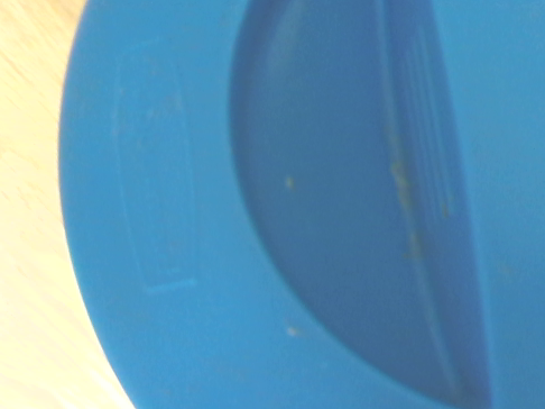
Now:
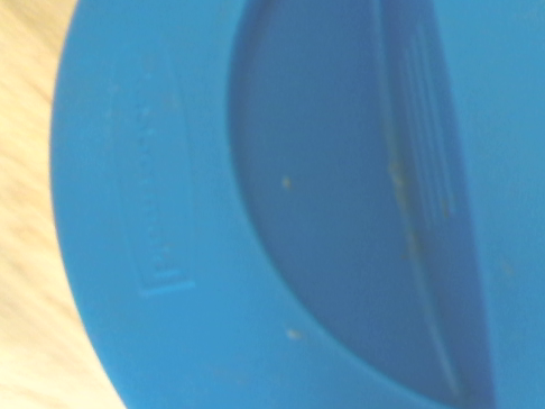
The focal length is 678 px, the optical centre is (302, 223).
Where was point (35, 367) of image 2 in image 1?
[25, 360]
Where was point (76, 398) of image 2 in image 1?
[65, 389]
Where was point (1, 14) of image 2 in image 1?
[36, 4]
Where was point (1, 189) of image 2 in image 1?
[11, 190]
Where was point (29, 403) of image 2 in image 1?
[15, 391]
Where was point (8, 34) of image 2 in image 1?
[41, 28]
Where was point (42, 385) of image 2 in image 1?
[30, 376]
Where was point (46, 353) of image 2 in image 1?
[39, 348]
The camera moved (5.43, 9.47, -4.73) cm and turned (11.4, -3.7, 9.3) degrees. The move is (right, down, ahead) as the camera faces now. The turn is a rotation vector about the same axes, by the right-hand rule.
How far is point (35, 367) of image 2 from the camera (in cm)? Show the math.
Match in image 1: (25, 360)
Lens distortion: small
Without the rotation = (25, 360) rotated by (-11.4, 3.7, -9.3) degrees = (96, 545)
Disparity in y = 545 - 367 = 178 px
Pixels from centre = 545 - 223 = 322 px
Depth = (focal length * move down - pixels from centre * move ahead) / disparity = (678 * 9.47 - 322 * (-4.73)) / 178 = (6420.66 - (-1523.06)) / 178 = 7943.72 / 178 = 44.6 cm
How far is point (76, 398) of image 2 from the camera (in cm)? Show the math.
Match in image 1: (65, 389)
Lens distortion: small
Without the rotation = (65, 389) rotated by (-11.4, 3.7, -9.3) degrees = (139, 572)
Disparity in y = 572 - 398 = 174 px
Pixels from centre = 572 - 223 = 349 px
Depth = (focal length * move down - pixels from centre * move ahead) / disparity = (678 * 9.47 - 349 * (-4.73)) / 174 = (6420.66 - (-1650.77)) / 174 = 8071.43 / 174 = 46.4 cm
